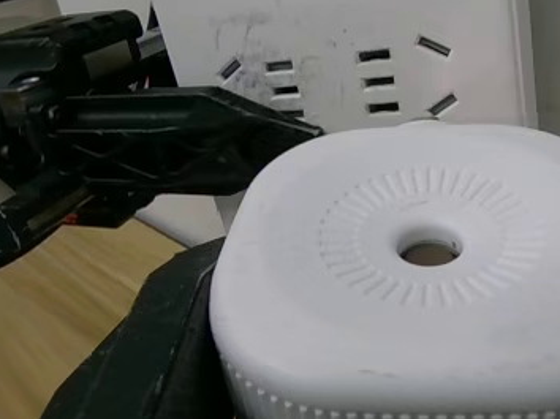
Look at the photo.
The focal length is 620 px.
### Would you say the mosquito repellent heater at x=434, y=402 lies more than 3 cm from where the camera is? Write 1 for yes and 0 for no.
1

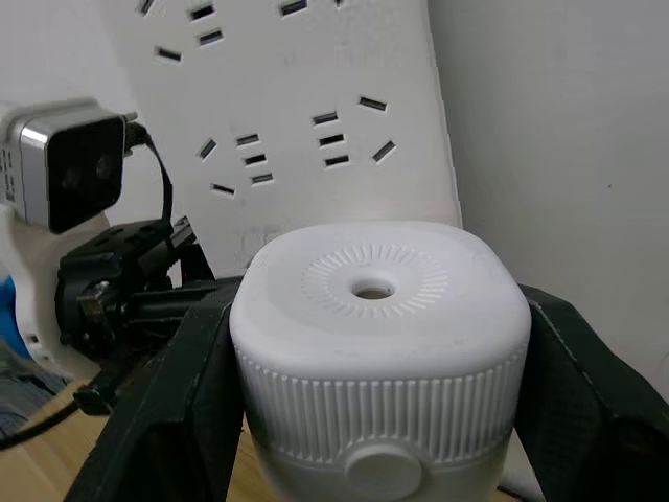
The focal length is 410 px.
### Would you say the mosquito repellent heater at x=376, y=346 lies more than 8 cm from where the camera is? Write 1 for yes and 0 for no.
0

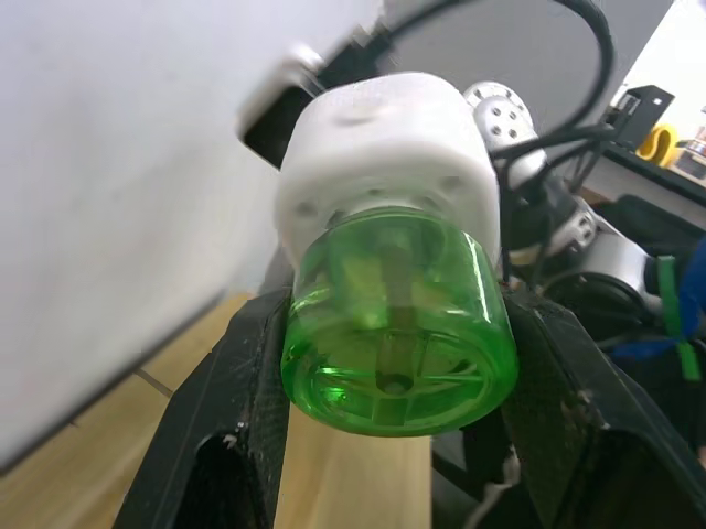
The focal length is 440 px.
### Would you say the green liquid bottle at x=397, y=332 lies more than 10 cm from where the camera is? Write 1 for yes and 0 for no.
0

